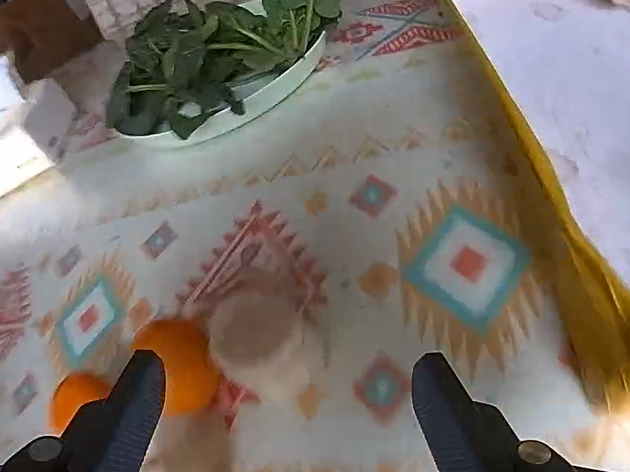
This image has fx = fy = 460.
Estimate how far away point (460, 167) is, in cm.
19.2
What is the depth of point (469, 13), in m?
0.260
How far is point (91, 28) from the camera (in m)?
0.756
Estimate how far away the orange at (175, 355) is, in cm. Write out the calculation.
Real size ≈ 3.5 cm
Edge pixels: (158, 319), (201, 409)
Size in pixels = sqrt((201 - 158)^2 + (409 - 319)^2) = 100 px
Distance = focal length * real size / size in pixels = 460 * 3.5 / 100 = 16.1 cm
